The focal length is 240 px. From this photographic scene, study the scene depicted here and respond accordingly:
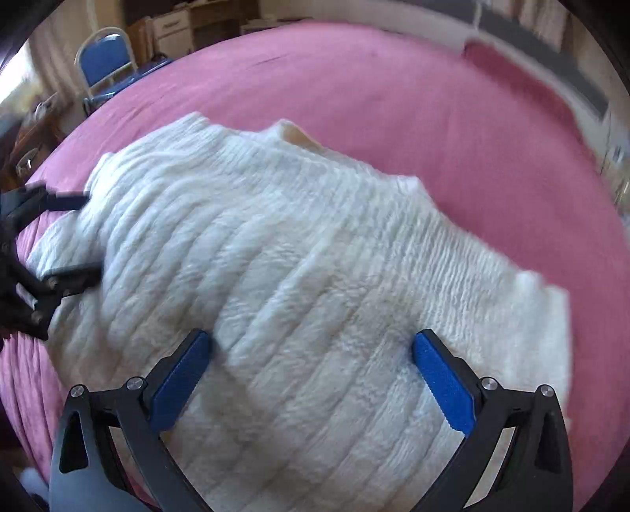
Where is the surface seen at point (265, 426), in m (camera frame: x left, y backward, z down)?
(0.021, -0.097, 0.078)

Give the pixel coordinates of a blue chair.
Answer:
(106,58)

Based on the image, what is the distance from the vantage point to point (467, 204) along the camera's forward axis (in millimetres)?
159

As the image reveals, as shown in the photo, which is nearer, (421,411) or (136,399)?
(136,399)

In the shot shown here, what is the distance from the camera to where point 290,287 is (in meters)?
0.116

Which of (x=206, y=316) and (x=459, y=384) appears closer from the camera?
(x=459, y=384)

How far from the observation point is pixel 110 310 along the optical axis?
102 mm

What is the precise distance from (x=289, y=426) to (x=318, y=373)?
0.100ft

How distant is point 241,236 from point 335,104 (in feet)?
0.698

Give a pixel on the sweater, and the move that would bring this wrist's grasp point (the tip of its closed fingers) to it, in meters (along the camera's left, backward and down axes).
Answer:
[295,243], offset (0.008, 0.001, -0.047)

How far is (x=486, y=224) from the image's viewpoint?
0.490 ft

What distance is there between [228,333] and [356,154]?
0.163m

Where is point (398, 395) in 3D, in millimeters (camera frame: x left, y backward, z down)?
(-44, -104, 66)

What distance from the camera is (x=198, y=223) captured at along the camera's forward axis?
0.128 metres

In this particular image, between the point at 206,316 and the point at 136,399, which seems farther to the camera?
the point at 206,316

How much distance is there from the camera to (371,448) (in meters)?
0.092

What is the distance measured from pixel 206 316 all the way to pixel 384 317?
3.57 inches

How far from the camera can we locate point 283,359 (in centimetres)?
10.6

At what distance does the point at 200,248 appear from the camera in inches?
4.89
